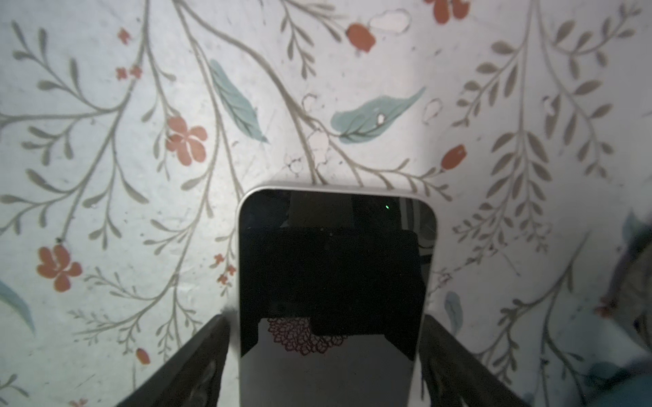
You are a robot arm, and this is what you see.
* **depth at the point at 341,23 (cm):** 7.3
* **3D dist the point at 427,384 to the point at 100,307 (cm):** 13.8
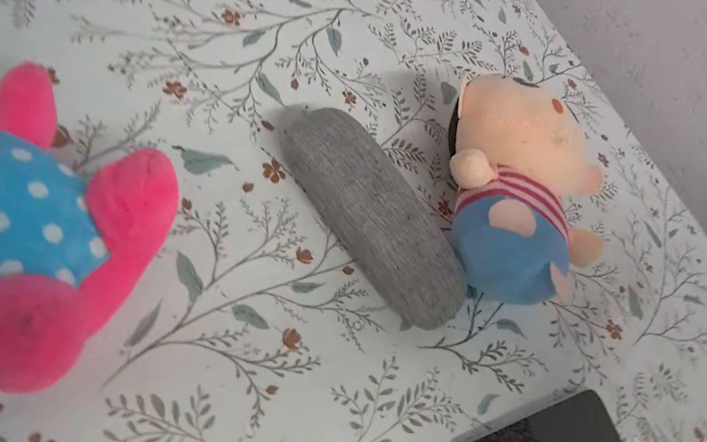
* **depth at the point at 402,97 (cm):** 45.5
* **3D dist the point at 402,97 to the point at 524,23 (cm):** 25.5
